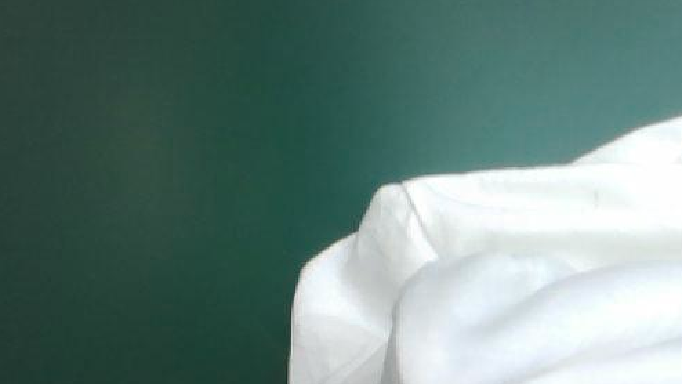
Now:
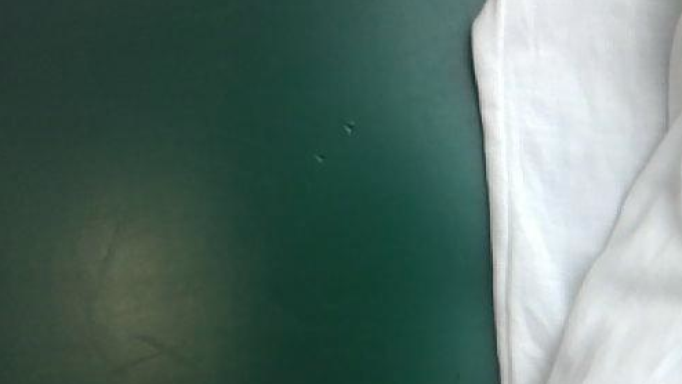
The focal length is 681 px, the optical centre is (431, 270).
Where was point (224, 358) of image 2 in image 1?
out of view
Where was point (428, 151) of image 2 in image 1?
out of view
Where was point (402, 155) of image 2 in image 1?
out of view
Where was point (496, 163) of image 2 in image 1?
out of view
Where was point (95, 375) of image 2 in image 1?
out of view
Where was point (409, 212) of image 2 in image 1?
out of view
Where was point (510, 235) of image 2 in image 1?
out of view
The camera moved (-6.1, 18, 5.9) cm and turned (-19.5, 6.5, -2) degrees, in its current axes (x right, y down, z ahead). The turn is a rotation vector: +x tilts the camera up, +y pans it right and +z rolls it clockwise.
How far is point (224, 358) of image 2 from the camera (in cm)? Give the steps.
Match in image 1: out of view, so can't triangulate
Depth by eye ≈ 22.9 cm
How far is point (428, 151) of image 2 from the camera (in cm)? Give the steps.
Match in image 1: out of view, so can't triangulate
Depth by eye ≈ 22.0 cm
